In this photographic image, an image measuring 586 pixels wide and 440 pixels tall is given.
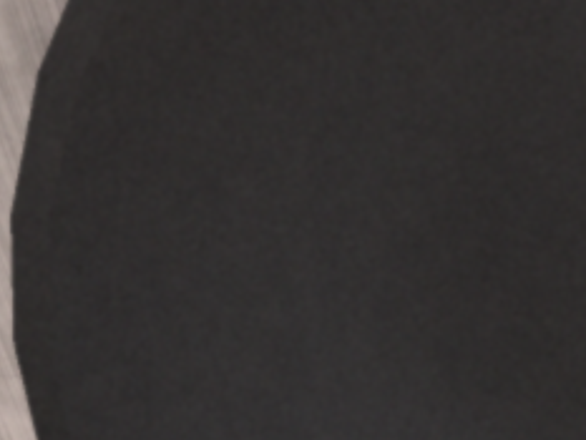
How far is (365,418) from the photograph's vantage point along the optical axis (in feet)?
0.432

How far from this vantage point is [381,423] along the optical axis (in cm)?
13.3

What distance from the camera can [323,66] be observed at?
10.9cm

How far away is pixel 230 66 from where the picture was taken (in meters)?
0.102

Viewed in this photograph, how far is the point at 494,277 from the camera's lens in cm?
12.8
